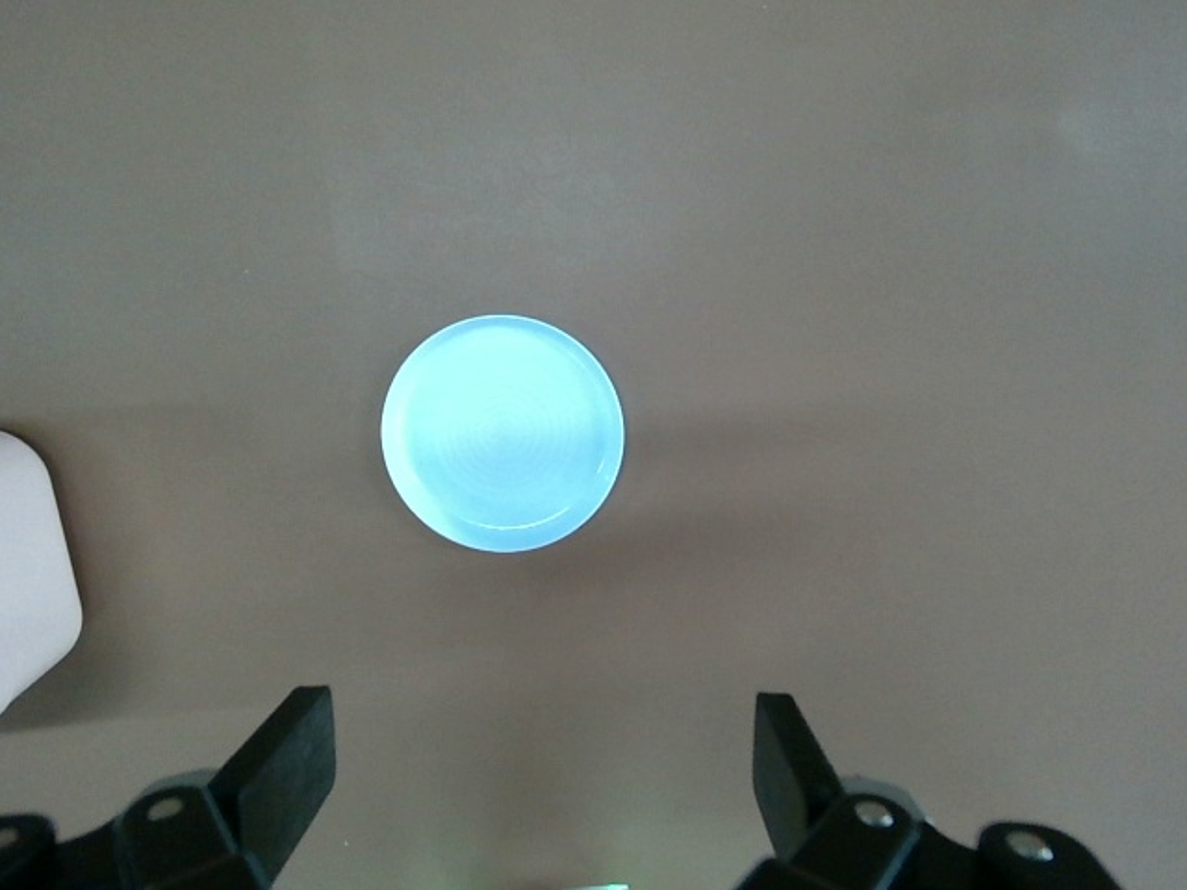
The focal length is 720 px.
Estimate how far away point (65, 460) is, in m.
0.557
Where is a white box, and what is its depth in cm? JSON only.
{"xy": [28, 573], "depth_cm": 50.7}
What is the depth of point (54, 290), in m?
0.531
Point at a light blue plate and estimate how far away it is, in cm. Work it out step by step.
Position in the image: (499, 434)
Edges: (381, 433), (624, 433)
Span in pixels = 624 - 381 = 243 px
Actual span ≈ 18.6 cm
Depth = focal length × actual span / span in pixels = 720 × 18.6 / 243 = 55.1 cm
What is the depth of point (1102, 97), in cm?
53.9
